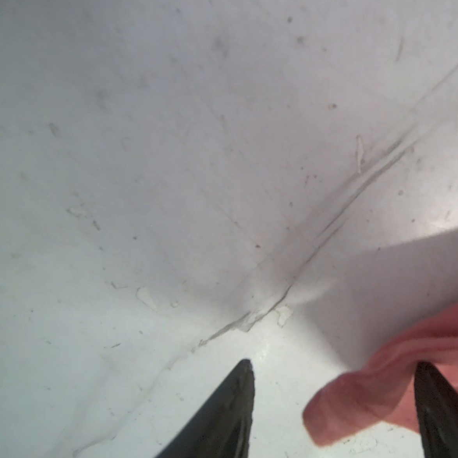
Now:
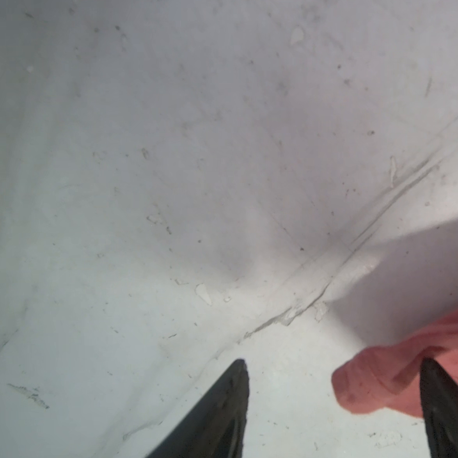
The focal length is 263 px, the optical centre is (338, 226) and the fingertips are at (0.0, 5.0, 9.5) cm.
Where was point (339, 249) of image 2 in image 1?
[300, 246]
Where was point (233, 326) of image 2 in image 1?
[185, 334]
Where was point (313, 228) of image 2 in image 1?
[269, 222]
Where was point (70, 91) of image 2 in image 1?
out of view
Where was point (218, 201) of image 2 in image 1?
[153, 189]
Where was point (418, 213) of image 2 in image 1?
[390, 204]
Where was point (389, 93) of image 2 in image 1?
[353, 55]
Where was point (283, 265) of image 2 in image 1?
[237, 265]
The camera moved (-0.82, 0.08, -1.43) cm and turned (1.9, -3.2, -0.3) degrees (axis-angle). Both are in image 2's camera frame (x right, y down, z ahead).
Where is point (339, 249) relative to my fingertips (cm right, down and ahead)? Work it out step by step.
Match in image 1: (300, 246)
Lens distortion: small
Corrected for the turn = (300, 246) rotated by (-1.9, 3.2, 0.3) degrees = (315, 254)
Disparity in x = 315 − 339 = -24 px
Pixels from centre = 315 − 338 = -23 px
Depth = (focal length × move right − pixels from centre × move ahead) / disparity = (263 × (-0.82) − (-23) × (-1.43)) / (-24) = (-215.66 − 32.89) / (-24) = -248.55 / (-24) = 10.4 cm
Right of the camera = (x − centre x) × depth / focal length = (339 − 338) × 10.4 / 263 = 0.0 cm
Down from the camera = (y − centre y) × depth / focal length = (249 − 226) × 10.4 / 263 = 0.9 cm
From the fingertips = (right, down, depth) − fingertips = (0.0, 0.9, 10.4) − (0.0, 5.0, 9.5) = (0.0, -4.1, 0.9) cm
Is that point where the fingertips would close? no
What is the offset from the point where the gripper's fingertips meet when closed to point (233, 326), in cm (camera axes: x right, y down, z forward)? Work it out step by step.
Match in image 1: (185, 334)
Lens distortion: small
Corrected for the turn = (185, 334) rotated by (-1.9, 3.2, 0.3) degrees = (202, 340)
Disparity in x = 202 − 233 = -31 px
Pixels from centre = 202 − 338 = -136 px
Depth = (focal length × move right − pixels from centre × move ahead) / disparity = (263 × (-0.82) − (-136) × (-1.43)) / (-31) = (-215.66 − 194.48) / (-31) = -410.14 / (-31) = 13.2 cm
Right of the camera ≈ -5.3 cm
Down from the camera ≈ 4.7 cm
From the fingertips = (right, down, depth) − fingertips = (-5.3, 4.7, 13.2) − (0.0, 5.0, 9.5) = (-5.3, -0.3, 3.7) cm
Is that point where the fingertips would close? no
